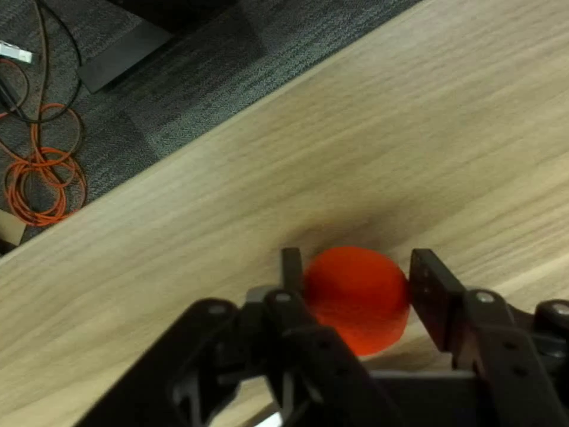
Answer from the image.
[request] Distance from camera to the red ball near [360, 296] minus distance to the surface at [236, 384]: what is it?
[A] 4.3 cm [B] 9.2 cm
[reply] A
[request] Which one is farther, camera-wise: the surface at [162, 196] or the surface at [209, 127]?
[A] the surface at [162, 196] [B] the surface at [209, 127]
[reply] B
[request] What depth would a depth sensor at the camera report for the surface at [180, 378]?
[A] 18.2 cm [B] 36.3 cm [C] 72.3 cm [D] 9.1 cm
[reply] D
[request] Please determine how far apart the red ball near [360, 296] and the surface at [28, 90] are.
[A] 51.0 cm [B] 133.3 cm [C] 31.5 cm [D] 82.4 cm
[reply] B
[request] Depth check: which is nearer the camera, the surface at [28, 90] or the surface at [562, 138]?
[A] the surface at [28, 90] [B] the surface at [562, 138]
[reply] B
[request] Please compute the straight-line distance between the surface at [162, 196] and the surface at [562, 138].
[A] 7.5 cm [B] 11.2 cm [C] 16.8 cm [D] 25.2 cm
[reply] C
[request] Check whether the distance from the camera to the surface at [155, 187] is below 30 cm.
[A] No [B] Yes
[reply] B
